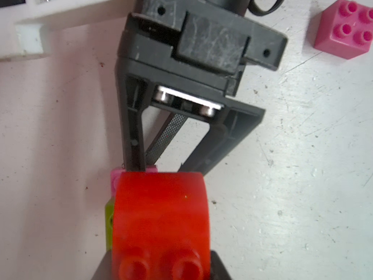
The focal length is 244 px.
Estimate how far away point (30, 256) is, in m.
0.195
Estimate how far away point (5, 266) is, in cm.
19.5
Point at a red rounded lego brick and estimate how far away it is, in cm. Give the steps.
Location: (160, 225)
Opposite edges: (111, 257), (210, 257)
Size in the image = 210 − 111 = 99 px
Actual size ≈ 3.0 cm
Distance = focal length × actual size / size in the image = 244 × 3.0 / 99 = 7.4 cm
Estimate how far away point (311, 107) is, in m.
0.199
